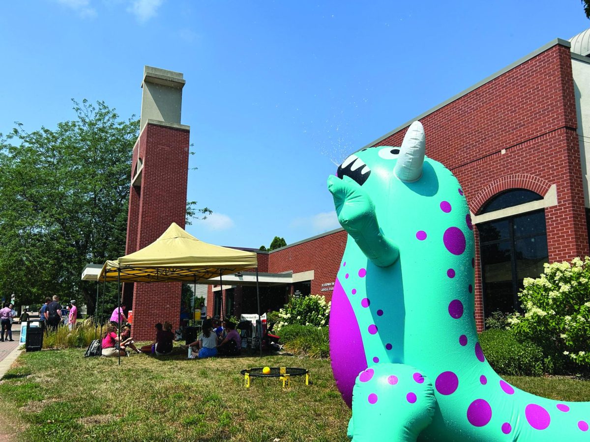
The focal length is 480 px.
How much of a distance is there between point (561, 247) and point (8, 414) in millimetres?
10247

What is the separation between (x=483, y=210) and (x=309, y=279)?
11.6m

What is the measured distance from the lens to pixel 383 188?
3.79 m

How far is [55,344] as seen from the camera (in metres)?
16.0

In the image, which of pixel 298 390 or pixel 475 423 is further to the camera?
pixel 298 390

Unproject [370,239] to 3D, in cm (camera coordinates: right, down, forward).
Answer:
(52, 13, 329)

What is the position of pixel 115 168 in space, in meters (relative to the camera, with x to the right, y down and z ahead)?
(-12.05, -3.52, 32.38)

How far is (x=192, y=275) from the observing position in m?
16.7

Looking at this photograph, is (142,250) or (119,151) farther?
(119,151)

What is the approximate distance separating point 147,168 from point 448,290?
17.8 meters

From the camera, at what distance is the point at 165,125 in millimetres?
19969

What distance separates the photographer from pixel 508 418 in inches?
127

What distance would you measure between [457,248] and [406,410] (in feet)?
4.08

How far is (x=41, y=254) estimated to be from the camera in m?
28.2

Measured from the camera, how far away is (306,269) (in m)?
23.2

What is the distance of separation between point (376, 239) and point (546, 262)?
29.2 feet

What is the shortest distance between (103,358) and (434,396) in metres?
11.8

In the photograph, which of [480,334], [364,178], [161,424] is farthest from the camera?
[480,334]

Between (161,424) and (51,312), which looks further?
(51,312)

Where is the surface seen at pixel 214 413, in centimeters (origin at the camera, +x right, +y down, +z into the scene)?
(-102, 244, 611)

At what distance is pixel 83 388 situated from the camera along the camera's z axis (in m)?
8.08

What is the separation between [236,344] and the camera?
524 inches

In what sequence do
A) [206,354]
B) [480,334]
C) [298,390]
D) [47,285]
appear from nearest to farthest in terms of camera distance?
[298,390], [480,334], [206,354], [47,285]
